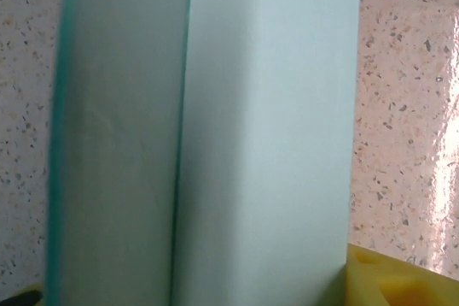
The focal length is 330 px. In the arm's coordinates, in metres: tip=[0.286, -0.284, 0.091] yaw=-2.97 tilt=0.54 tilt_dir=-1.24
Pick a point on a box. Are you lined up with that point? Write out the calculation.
Box: at (257, 139)
Where the gripper would land: (252, 260)
Offset right in the picture: about 0.004 m
Offset up in the picture: about 0.033 m
Picture right, in the arm's axes = (cos(yaw), sin(yaw)) = (cos(-2.97), sin(-2.97)) = (-0.985, -0.171)
Picture up, in the arm's axes = (-sin(yaw), cos(yaw)) = (0.171, -0.985)
Move = offset right * picture right + offset up * picture up = 0.004 * (-0.985, -0.171) + 0.033 * (0.171, -0.985) = (0.002, -0.033) m
Goal = tip + move = (0.286, -0.284) + (0.002, -0.033) = (0.288, -0.317) m
Distance to move = sqrt(0.002^2 + (-0.033)^2) = 0.033 m
Lined up (within 0.02 m)? 0.033 >= 0.02, so no
